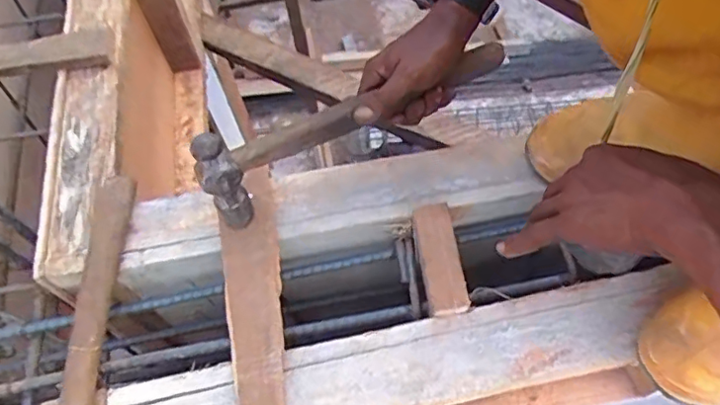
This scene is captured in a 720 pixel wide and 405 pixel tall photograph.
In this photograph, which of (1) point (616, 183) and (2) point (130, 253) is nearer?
(1) point (616, 183)

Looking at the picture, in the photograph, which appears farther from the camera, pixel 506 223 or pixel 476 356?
pixel 506 223

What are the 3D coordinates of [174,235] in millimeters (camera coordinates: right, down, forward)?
(-179, 32, 550)

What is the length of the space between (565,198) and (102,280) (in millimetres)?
398

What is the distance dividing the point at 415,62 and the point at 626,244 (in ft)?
0.789

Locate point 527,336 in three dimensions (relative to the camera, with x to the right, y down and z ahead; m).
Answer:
(0.144, 0.115, 0.490)

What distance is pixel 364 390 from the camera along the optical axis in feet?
1.560

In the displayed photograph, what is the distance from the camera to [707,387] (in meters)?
0.431

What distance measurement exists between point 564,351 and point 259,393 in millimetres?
256

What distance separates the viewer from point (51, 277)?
21.05 inches

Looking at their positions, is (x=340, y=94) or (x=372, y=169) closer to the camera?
(x=372, y=169)

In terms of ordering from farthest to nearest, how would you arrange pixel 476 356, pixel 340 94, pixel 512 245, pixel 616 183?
pixel 340 94 → pixel 476 356 → pixel 512 245 → pixel 616 183

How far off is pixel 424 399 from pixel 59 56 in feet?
1.775

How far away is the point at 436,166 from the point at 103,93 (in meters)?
0.382

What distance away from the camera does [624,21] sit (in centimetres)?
40.6

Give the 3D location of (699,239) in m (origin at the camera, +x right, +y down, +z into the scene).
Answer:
(0.190, 0.021, 0.319)

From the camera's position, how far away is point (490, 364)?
48.1cm

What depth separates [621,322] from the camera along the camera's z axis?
483mm

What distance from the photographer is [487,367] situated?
1.575 ft

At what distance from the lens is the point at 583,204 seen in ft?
1.264

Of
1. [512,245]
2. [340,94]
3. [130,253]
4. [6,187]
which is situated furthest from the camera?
[340,94]

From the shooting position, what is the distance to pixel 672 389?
442 millimetres

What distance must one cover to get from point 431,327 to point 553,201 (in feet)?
0.514
